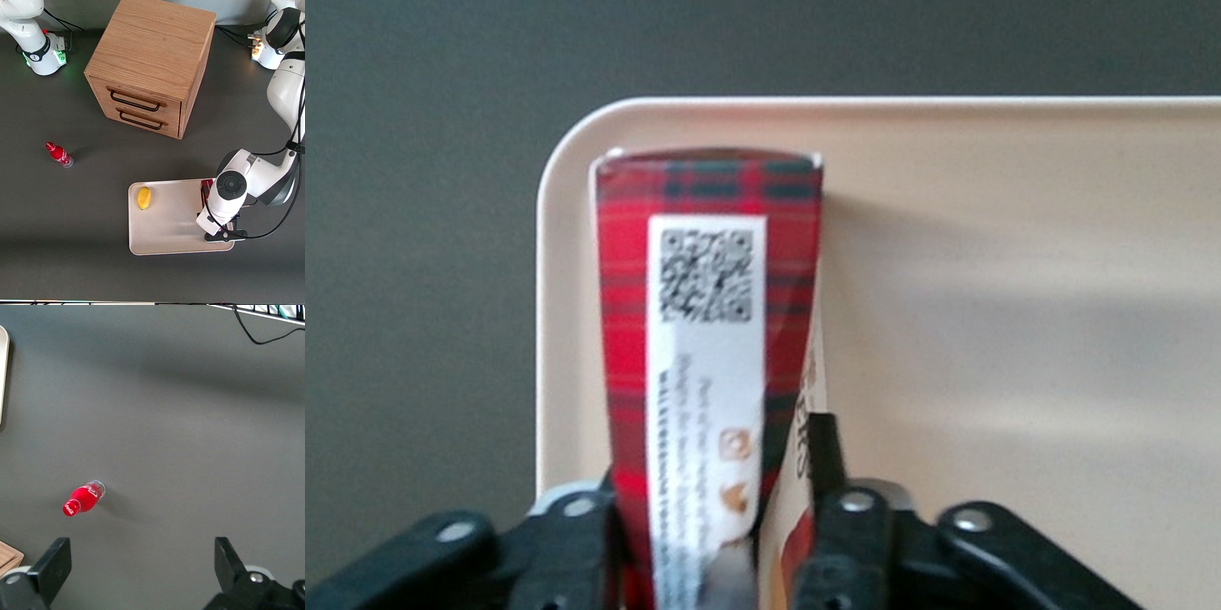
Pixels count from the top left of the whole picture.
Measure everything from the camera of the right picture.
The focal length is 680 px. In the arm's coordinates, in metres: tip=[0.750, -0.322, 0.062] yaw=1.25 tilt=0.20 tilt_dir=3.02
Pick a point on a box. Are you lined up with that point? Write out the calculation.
Box: pixel (709, 319)
Where the gripper would land: (728, 440)
Offset right in the picture: about 0.003 m
Offset up in the picture: about 0.035 m
Picture right, in the arm's axes = (cos(yaw), sin(yaw)) = (cos(1.25), sin(1.25)) = (0.315, 0.949)
Picture up, in the arm's axes = (-sin(yaw), cos(yaw)) = (-0.949, 0.315)
Move = offset right * picture right + offset up * picture up = 0.003 * (0.315, 0.949) + 0.035 * (-0.949, 0.315) = (-0.032, 0.014) m
Target = tip + move = (0.750, -0.322) + (-0.032, 0.014) = (0.718, -0.308) m
Distance to move = sqrt((-0.032)^2 + 0.014^2) = 0.035 m
Lined up (within 0.02 m)? 0.035 >= 0.02, so no
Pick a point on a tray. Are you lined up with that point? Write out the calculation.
Tray: pixel (1087, 319)
Where the gripper would land: (728, 440)
Offset right in the picture: about 0.108 m
Offset up in the picture: about 0.022 m
Picture right, in the arm's axes = (cos(yaw), sin(yaw)) = (cos(1.25), sin(1.25)) = (0.315, 0.949)
Picture up, in the arm's axes = (-sin(yaw), cos(yaw)) = (-0.949, 0.315)
Move = offset right * picture right + offset up * picture up = 0.108 * (0.315, 0.949) + 0.022 * (-0.949, 0.315) = (0.013, 0.109) m
Target = tip + move = (0.750, -0.322) + (0.013, 0.109) = (0.763, -0.213) m
Distance to move = sqrt(0.013^2 + 0.109^2) = 0.110 m
Lined up (within 0.02 m)? 0.110 >= 0.02, so no
